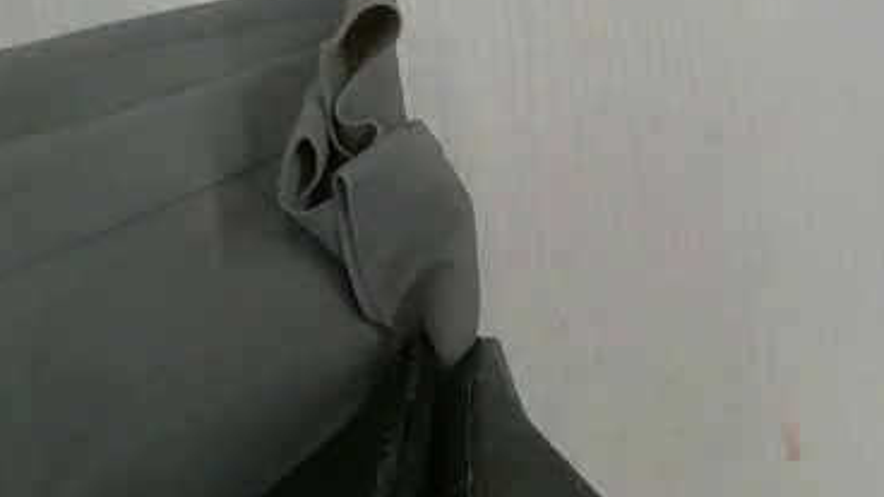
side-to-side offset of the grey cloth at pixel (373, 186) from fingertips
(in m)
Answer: 0.011 m to the left.
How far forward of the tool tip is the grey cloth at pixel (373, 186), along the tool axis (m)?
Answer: 0.012 m.
